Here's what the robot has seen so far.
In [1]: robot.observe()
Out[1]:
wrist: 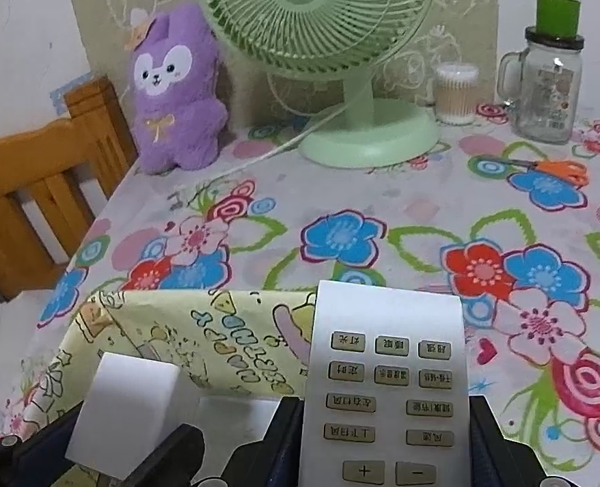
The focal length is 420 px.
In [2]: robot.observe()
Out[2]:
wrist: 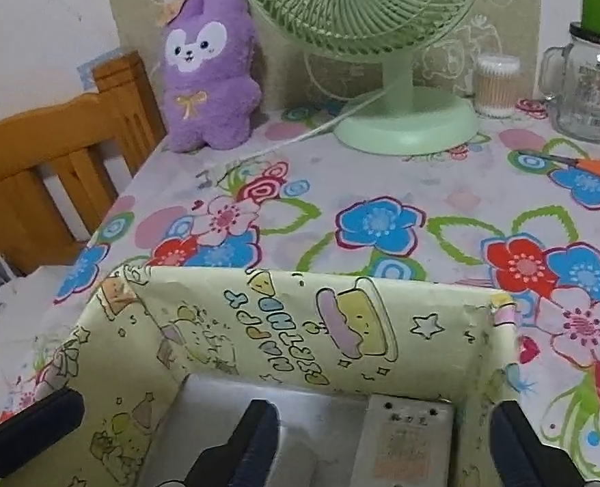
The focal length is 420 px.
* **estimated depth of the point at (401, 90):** 45.0 cm
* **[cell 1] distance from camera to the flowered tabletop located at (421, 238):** 34.8 cm
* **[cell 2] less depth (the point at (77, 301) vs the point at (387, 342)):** The point at (387, 342)
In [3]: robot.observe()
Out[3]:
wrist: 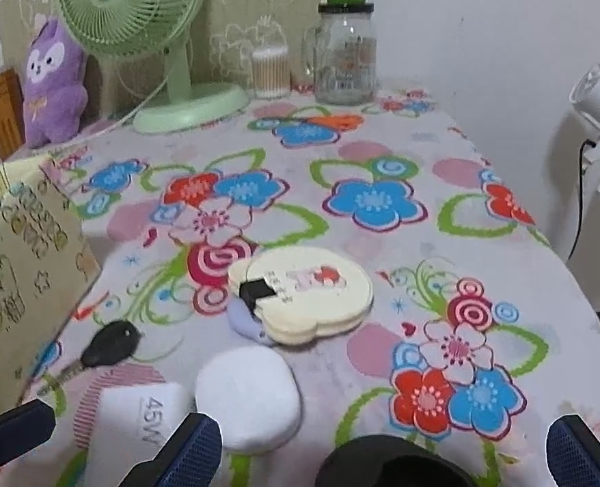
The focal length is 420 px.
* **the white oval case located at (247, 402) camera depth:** 17.2 cm
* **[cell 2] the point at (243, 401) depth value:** 23.5 cm
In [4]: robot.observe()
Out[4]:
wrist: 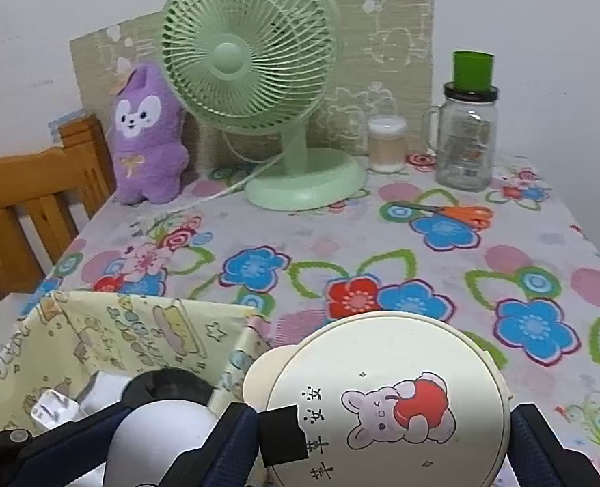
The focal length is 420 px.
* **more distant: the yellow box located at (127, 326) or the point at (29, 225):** The point at (29, 225)
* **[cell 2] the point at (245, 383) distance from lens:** 23.6 cm
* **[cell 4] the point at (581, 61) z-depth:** 52.7 cm
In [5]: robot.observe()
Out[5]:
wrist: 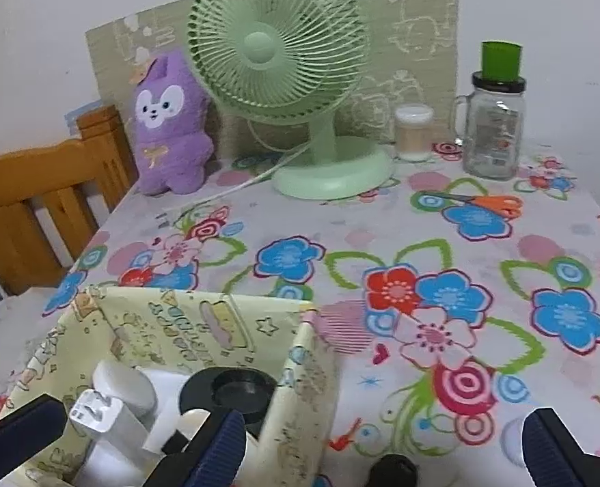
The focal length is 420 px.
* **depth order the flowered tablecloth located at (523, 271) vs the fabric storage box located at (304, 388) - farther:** The flowered tablecloth
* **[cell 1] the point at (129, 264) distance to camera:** 41.0 cm
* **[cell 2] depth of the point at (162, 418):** 23.1 cm
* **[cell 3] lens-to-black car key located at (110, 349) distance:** 22.4 cm
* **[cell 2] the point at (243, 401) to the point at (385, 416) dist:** 8.9 cm
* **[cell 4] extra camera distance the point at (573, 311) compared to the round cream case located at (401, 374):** 21.1 cm
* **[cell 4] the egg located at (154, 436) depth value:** 11.8 cm
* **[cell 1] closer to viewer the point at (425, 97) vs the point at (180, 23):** The point at (180, 23)
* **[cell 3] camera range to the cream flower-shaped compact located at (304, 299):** 21.9 cm
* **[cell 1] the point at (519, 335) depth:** 25.2 cm
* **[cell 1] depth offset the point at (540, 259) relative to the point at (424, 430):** 21.1 cm
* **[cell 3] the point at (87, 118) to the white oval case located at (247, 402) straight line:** 69.4 cm
